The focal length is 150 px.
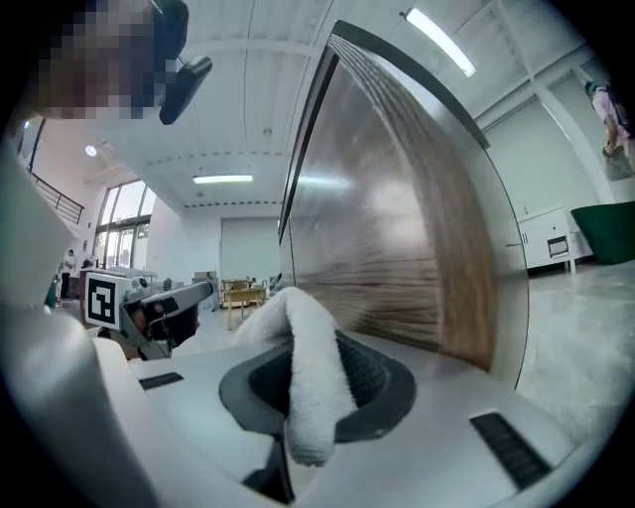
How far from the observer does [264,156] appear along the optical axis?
2.67 m

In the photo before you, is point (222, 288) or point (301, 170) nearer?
point (301, 170)

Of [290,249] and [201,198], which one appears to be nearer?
[290,249]

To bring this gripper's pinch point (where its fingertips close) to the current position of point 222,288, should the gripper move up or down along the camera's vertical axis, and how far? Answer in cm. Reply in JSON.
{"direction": "down", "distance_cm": 94.9}

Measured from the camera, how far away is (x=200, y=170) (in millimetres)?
2520

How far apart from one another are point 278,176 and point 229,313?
125.46 inches

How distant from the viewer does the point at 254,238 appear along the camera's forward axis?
4.56 metres

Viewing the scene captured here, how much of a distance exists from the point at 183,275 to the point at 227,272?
1.39m

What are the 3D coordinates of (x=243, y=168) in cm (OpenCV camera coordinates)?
(-172.3, -193.5, 285.7)

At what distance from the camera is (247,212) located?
4.45 m

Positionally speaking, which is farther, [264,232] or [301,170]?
[264,232]

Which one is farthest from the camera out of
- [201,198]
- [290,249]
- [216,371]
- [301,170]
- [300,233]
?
[201,198]

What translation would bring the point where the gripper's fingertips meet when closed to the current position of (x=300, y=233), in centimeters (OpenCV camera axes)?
(-3.6, -9.7, 20.4)

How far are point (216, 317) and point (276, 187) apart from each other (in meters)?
3.48

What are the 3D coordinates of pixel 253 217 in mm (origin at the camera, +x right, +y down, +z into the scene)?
(-2216, -1216, 4618)

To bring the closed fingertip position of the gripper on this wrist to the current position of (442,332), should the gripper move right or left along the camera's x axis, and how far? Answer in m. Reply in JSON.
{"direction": "right", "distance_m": 0.099}

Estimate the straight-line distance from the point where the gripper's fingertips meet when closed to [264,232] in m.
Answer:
5.01

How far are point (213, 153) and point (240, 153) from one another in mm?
545

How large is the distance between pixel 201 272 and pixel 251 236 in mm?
1848

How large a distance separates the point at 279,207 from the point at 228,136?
2.92 meters

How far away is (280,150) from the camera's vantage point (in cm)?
260.7

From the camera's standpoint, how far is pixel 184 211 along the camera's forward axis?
12.043ft

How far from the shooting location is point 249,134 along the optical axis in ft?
6.83

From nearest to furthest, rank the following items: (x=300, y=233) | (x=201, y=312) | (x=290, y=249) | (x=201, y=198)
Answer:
(x=300, y=233) → (x=290, y=249) → (x=201, y=312) → (x=201, y=198)

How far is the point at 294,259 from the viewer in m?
0.40

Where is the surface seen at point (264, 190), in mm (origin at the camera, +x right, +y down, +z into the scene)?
(-1592, -1803, 3901)

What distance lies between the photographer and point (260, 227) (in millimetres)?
4673
